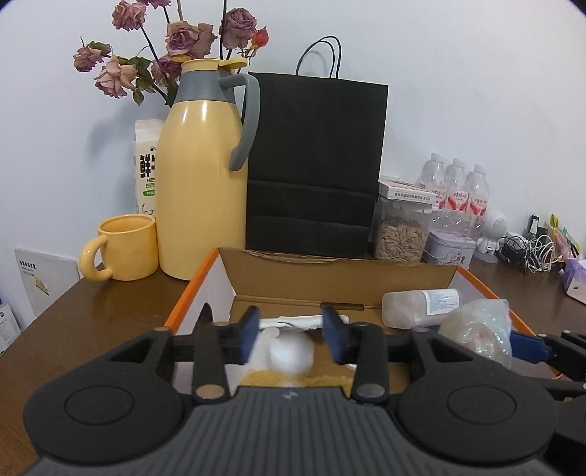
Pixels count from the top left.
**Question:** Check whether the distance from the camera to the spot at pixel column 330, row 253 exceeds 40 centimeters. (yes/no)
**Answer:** Yes

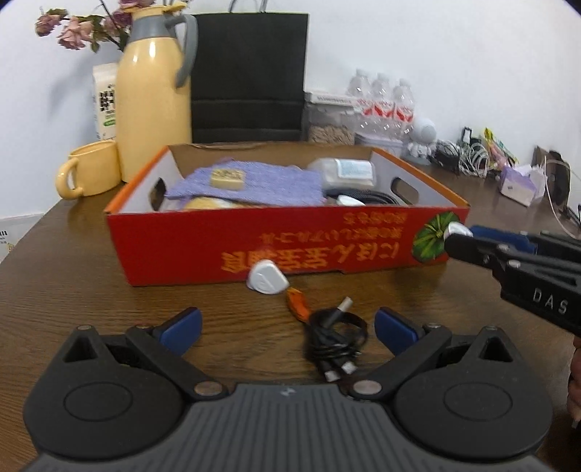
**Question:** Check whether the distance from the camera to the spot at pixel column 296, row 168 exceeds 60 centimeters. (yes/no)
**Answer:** No

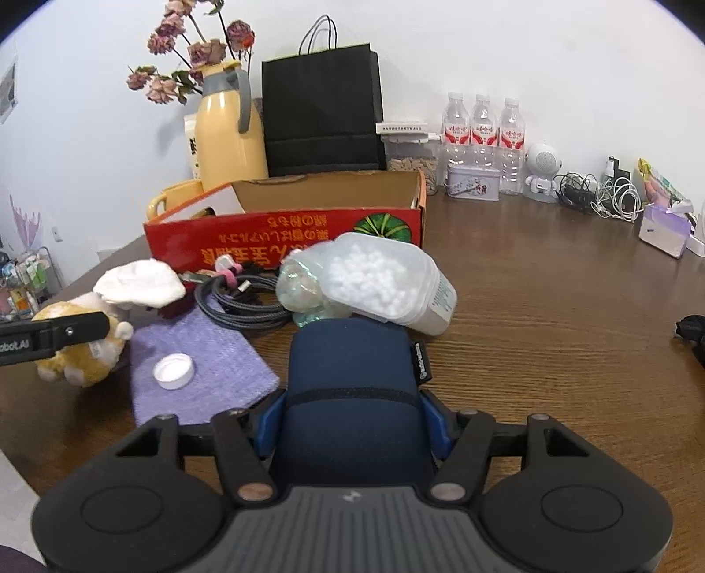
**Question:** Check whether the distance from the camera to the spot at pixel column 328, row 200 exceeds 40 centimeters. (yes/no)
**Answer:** Yes

